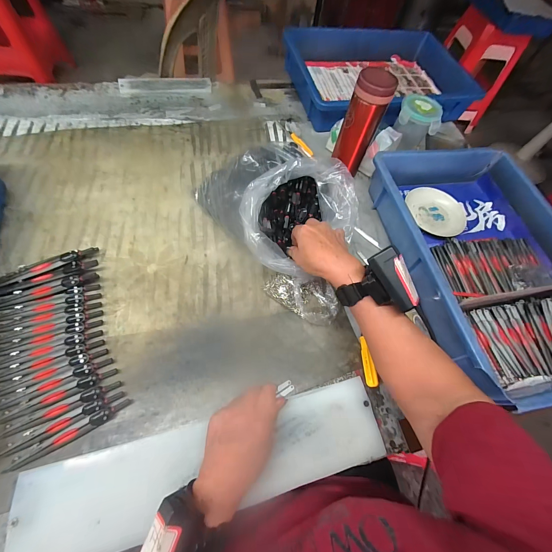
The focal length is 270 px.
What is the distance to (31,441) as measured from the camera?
0.986ft

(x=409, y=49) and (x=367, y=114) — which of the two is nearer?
(x=367, y=114)

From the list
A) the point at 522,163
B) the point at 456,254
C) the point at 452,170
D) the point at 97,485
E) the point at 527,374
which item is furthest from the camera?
the point at 522,163

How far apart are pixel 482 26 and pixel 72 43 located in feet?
7.747

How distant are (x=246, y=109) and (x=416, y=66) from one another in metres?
0.553

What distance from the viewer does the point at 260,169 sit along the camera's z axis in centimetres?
41.5

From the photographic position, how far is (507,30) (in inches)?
55.94

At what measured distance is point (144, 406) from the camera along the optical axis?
334 millimetres

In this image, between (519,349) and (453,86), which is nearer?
(519,349)

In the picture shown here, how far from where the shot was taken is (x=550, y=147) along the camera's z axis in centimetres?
172.3

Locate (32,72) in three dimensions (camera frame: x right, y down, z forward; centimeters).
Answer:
(-120.2, -100.3, 134.1)

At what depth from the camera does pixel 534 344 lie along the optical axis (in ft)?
1.321

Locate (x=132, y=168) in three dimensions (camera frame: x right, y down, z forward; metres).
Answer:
(-0.267, -0.199, 0.504)

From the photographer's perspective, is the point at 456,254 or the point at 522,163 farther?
the point at 522,163

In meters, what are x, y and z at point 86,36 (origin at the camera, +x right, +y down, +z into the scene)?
(-1.235, -1.562, 1.768)

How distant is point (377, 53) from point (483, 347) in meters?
0.821

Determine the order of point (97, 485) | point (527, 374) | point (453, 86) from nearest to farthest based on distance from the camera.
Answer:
point (97, 485)
point (527, 374)
point (453, 86)

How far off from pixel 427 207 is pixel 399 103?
228mm

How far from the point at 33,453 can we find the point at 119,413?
8.9 cm

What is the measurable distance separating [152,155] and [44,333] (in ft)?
1.173

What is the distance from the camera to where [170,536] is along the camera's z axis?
0.208 m

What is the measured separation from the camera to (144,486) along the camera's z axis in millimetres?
293

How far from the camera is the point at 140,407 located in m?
0.332
